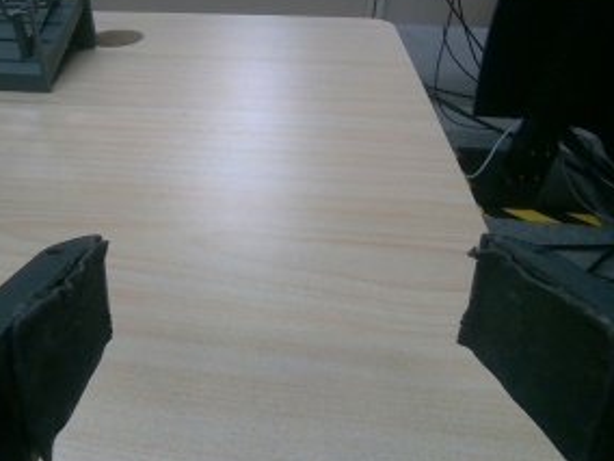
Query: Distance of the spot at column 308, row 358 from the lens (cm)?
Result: 15.9 centimeters
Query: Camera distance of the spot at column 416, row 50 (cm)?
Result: 163.2 centimeters
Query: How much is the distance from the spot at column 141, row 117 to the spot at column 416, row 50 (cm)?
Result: 152.2 centimeters
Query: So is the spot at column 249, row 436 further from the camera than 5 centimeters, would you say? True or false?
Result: True
